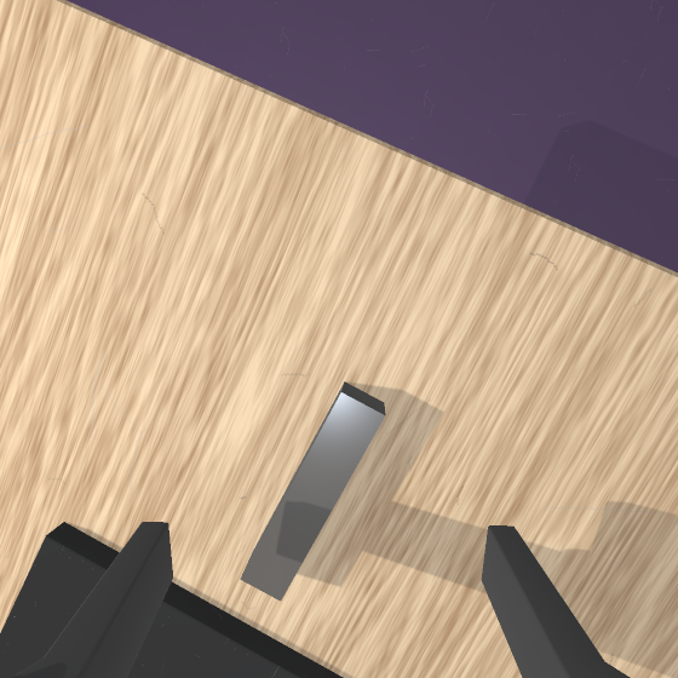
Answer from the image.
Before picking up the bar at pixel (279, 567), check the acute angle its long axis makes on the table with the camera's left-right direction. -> 62 deg.
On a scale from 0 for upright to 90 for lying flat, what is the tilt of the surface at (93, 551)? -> 0 deg.
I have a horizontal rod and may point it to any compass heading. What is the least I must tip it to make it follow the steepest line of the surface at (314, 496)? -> 0 deg.
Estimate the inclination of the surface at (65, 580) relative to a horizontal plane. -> 0 deg.
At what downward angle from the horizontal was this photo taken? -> 81 deg.
